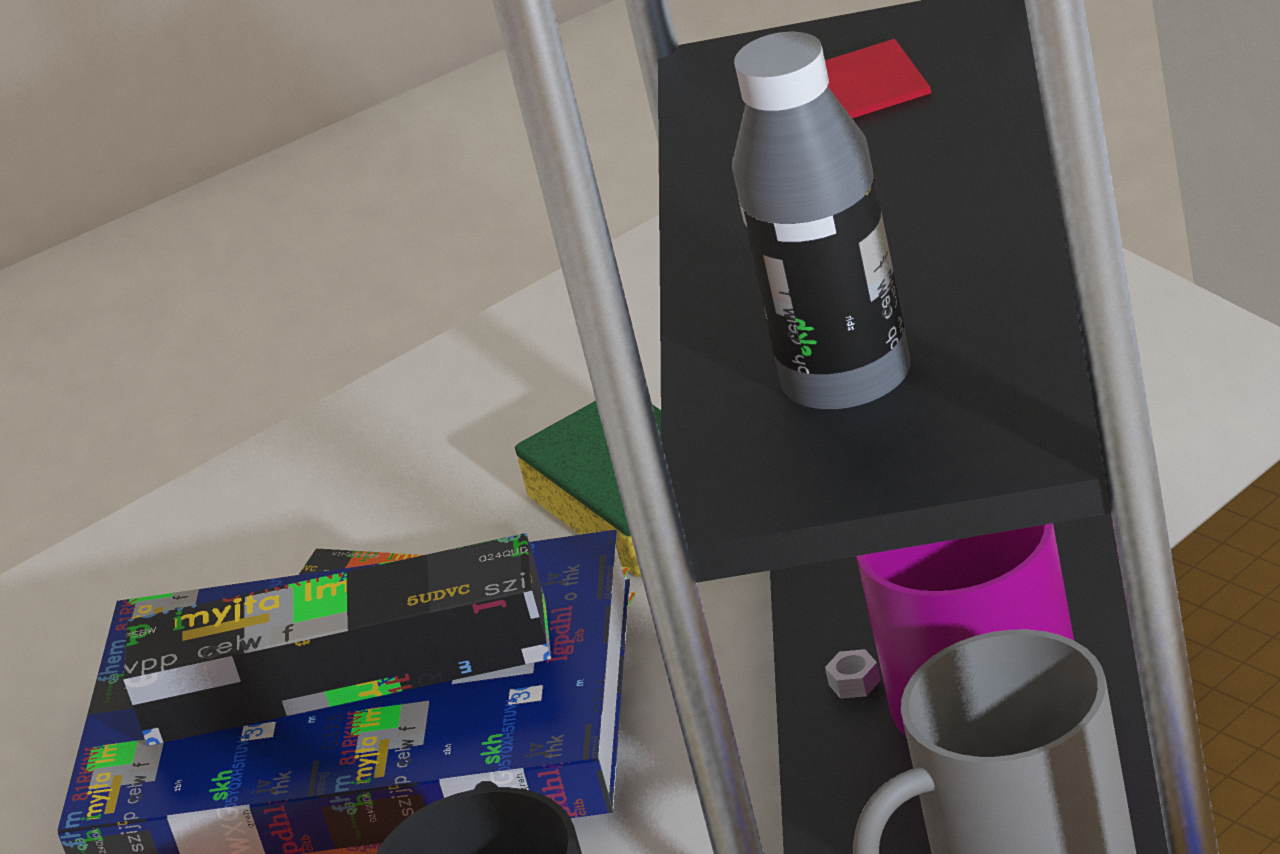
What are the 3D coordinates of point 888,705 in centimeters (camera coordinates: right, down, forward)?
(10.4, 11.7, 156.6)

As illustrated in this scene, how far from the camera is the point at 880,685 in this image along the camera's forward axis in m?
1.578

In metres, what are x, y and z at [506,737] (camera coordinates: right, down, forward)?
(-0.056, 0.129, 1.555)

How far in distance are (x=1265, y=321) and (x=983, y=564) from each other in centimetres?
27.4

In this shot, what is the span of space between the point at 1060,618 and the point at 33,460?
2100 mm

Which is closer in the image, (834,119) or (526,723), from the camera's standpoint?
(834,119)

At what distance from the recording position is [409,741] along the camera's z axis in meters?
1.567

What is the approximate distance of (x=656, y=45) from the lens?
5.072ft

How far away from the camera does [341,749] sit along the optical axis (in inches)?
61.88

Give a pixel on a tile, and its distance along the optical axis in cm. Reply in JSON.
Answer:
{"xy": [874, 78], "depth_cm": 149.2}

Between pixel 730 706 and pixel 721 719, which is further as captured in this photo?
pixel 730 706

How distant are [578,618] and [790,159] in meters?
0.401

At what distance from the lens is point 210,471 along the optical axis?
6.073 feet

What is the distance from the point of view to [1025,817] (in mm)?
1389

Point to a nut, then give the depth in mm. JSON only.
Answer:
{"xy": [852, 673], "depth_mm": 1588}

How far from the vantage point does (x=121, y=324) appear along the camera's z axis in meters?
3.655

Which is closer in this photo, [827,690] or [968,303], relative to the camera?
[968,303]

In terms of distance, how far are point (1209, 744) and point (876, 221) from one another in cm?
34.8

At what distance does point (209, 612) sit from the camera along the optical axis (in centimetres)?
160.6
